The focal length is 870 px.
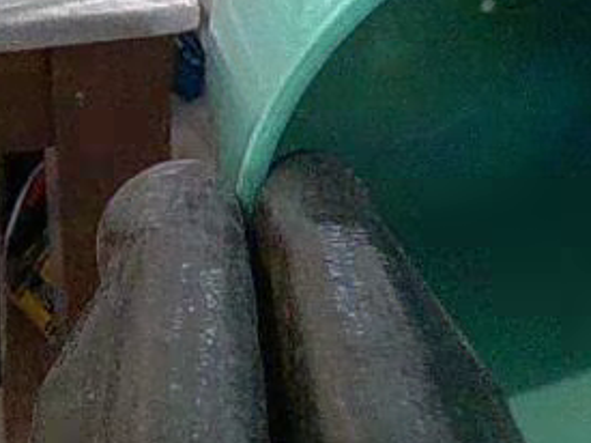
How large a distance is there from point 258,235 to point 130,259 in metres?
0.015

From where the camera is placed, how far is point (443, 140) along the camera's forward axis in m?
0.169

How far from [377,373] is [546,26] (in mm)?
111

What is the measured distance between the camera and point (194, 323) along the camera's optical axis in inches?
2.56

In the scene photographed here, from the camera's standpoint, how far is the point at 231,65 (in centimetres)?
10.6

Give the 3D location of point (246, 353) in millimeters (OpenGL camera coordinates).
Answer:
(-4, -9, -65)

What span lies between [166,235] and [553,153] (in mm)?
108

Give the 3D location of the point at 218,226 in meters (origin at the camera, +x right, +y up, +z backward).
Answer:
(-0.007, 0.000, -0.077)

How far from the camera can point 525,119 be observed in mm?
166

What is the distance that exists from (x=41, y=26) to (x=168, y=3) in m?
0.059

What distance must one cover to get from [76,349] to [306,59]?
0.034 m

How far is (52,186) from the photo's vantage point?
1.582ft

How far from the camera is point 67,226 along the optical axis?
1.582ft

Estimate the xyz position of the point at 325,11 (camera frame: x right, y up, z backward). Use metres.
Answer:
(0.003, 0.020, -0.084)

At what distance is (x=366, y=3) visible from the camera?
0.081m

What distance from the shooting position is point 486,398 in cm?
6.6

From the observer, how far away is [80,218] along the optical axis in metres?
0.480
